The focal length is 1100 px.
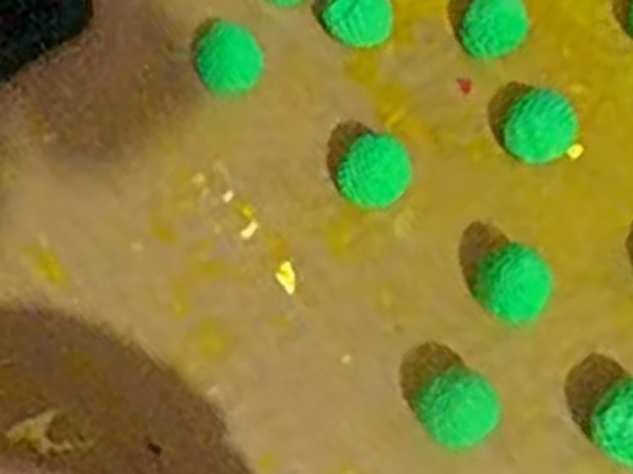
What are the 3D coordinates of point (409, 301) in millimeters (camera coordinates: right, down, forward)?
(24, 17, 298)

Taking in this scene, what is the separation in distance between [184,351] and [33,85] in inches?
3.80

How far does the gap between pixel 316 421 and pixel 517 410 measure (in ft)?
0.166

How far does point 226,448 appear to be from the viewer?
26.8cm

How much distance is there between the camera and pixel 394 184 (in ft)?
1.008

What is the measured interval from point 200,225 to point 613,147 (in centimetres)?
12.5

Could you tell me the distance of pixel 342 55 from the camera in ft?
1.112

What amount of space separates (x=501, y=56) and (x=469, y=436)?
0.129m

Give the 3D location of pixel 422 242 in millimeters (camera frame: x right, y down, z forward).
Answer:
(29, 2, 309)

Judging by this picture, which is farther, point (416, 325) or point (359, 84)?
point (359, 84)

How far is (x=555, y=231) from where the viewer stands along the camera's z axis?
316 mm

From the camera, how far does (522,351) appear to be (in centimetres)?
29.3

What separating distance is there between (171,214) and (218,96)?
0.139 ft

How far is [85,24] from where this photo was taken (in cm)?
33.2

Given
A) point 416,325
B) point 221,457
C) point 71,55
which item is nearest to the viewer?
point 221,457

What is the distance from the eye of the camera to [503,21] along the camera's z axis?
33.6 cm

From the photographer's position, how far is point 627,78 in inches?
13.73

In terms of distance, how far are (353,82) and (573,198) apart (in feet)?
0.238

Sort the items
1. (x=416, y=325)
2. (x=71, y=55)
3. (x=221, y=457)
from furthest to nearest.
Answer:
(x=71, y=55) > (x=416, y=325) > (x=221, y=457)

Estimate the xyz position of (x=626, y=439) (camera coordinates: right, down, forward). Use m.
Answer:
(0.072, 0.048, 0.268)

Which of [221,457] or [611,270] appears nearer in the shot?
[221,457]

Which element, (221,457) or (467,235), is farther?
(467,235)

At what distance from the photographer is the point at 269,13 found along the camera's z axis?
1.135ft
